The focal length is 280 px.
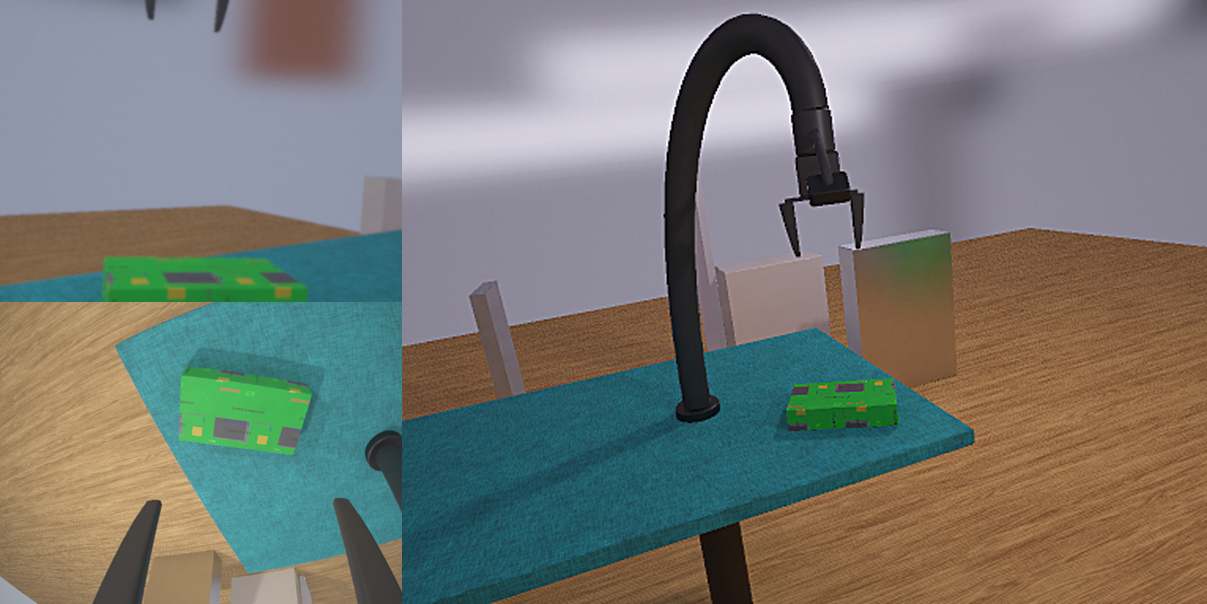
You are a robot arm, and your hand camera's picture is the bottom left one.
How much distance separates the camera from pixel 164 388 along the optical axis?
46.4 centimetres

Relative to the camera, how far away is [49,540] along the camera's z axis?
2202mm

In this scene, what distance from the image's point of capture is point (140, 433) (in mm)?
1366

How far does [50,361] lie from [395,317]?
4.466 ft

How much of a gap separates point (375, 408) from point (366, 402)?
23mm

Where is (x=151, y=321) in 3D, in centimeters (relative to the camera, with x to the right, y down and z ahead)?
(-21.1, -52.4, 102.8)

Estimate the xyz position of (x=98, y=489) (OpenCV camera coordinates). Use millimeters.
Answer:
(-643, 222, 1665)

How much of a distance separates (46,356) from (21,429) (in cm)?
55.4

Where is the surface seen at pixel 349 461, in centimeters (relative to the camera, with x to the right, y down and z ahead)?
(29.7, 1.8, 50.2)

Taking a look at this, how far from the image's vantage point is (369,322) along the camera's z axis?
13.38 inches

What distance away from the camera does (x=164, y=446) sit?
4.587ft

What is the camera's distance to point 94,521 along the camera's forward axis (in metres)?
1.892

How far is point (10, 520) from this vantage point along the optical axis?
213.9 centimetres

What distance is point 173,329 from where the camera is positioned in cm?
40.0

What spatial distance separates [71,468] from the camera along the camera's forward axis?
159.1 centimetres
